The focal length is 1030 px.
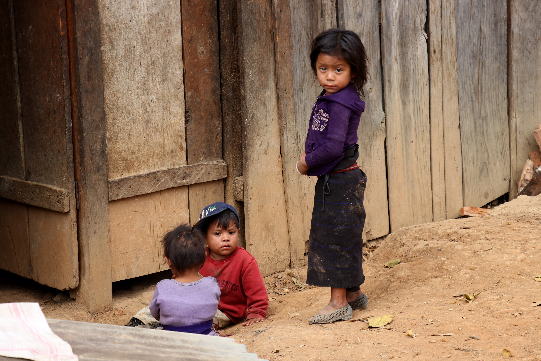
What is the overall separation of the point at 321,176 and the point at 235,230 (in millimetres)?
1064

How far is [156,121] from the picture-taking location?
23.5 feet

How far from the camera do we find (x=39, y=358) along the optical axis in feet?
9.76

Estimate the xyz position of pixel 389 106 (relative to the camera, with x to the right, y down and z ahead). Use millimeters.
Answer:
(1015, -628, 8742)

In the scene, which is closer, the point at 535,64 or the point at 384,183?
the point at 384,183

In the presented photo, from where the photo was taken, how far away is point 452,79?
950cm

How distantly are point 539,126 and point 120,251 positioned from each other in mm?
5470

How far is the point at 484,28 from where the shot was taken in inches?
387

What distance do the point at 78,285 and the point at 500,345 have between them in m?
3.17

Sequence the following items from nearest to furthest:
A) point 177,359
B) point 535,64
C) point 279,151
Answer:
point 177,359 < point 279,151 < point 535,64

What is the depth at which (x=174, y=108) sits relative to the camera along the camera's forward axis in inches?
287

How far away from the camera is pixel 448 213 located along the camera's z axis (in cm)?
989

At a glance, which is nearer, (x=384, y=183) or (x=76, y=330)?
(x=76, y=330)

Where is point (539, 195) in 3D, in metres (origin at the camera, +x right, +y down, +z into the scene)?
(2.63, 0.15, 10.04)

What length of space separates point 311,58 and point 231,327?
204 centimetres

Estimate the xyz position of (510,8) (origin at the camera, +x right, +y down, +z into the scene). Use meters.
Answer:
(2.37, -1.70, 10.14)

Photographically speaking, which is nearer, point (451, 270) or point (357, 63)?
point (357, 63)

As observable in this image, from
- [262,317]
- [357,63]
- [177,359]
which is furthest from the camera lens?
[262,317]

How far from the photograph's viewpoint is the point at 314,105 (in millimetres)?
5719

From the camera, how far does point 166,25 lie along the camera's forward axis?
705cm

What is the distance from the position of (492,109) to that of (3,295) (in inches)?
204

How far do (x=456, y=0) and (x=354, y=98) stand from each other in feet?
13.9

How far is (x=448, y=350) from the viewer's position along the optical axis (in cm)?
450
